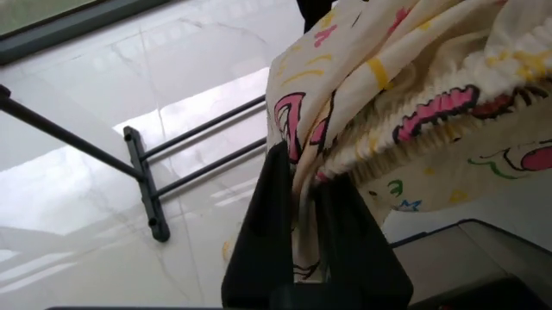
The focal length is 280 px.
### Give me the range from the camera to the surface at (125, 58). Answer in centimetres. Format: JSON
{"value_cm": 103.4}

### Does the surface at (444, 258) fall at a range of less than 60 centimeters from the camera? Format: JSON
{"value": true}

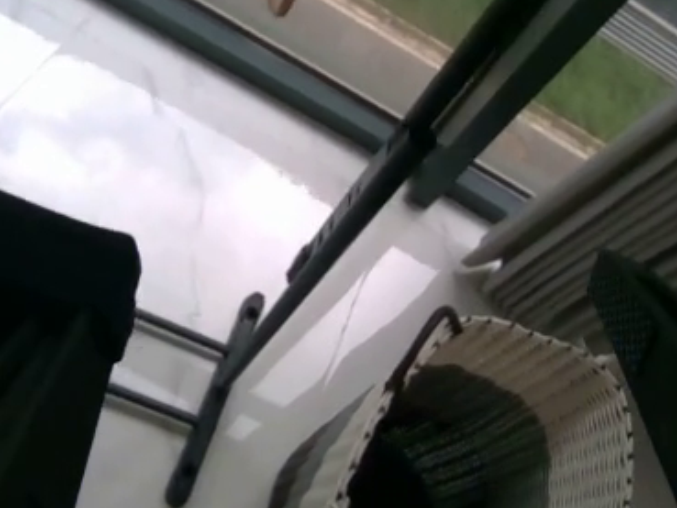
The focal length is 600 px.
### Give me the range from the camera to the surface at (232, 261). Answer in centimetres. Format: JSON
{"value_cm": 112.1}

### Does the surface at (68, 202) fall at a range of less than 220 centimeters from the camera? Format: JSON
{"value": true}

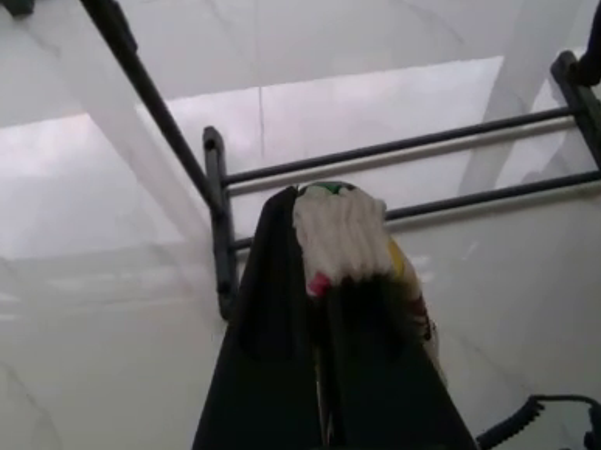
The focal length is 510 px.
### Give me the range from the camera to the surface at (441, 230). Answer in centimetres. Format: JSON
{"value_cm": 89.6}

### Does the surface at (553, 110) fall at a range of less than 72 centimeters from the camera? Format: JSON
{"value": false}

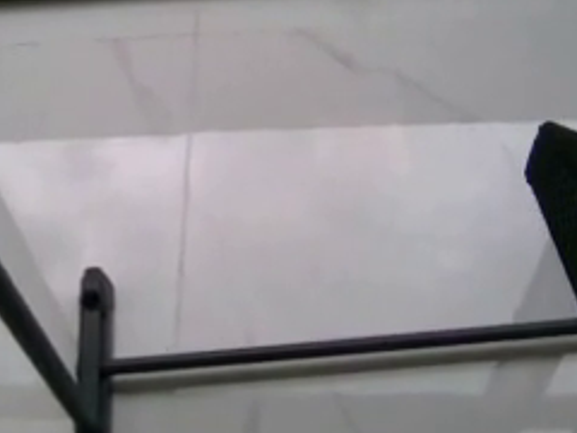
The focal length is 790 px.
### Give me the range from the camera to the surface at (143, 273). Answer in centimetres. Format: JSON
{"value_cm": 95.7}

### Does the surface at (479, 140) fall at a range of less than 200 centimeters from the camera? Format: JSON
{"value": true}

